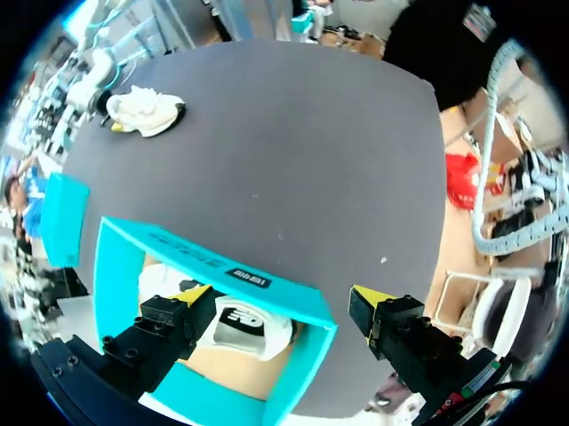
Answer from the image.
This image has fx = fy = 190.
Input: How far does the camera sit from the spot at pixel (168, 175), in centimeters? Just the number.
Output: 35.3
Input: How much greater is the camera distance to the spot at pixel (260, 67) than to the spot at pixel (335, 257), in centimeters? Just the number.
Output: 7.7
Input: Which is nearer to us in this shot, the spot at pixel (271, 112) or the spot at pixel (148, 243)?
Output: spot at pixel (148, 243)
Input: Need depth of the spot at pixel (415, 265) from the camera. In centimeters, please. Just the number.
Output: 28.8
Input: What distance separates the spot at pixel (134, 309) from the camera, in centimeters? Just the number.
Output: 29.8
Input: dist the spot at pixel (415, 265) to the spot at pixel (168, 175), in centimeters? Just the number.
Output: 54.5
Input: How far is the spot at pixel (260, 67) located from the spot at pixel (271, 112), in centimeters? Just the number.
Output: 18.5
